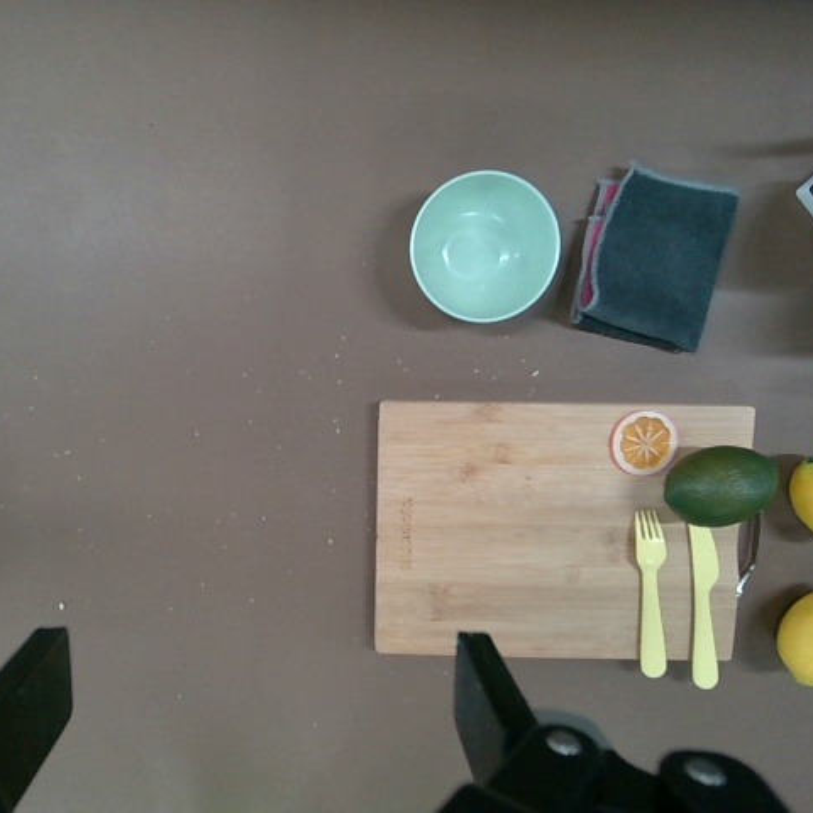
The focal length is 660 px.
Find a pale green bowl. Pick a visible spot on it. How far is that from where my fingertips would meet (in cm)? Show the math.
Where the fingertips would meet: at (269, 648), depth: about 16.4 cm
Pale green bowl: at (486, 229), depth: about 55.8 cm
Ahead = object depth - fingertip depth = 55.8 - 16.4 = 39.4 cm
Right of the fingertips: about 15.9 cm
Down from the fingertips: about -21.3 cm
Distance = sqrt(ahead^2 + right^2 + down^2) = sqrt(39.4^2 + 15.9^2 + (-21.3)^2) = 47.5 cm
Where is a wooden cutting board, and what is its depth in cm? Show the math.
Pixel: (505, 507)
Edge pixels: (562, 656), (566, 405)
Size in the image = sqrt((566 - 562)^2 + (656 - 405)^2) = 251 px
Real size: about 23.4 cm
Depth = focal length * real size / size in the image = 660 * 23.4 / 251 = 61.5 cm
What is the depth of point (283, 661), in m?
0.637
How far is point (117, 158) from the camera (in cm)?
58.5
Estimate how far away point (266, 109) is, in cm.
57.3
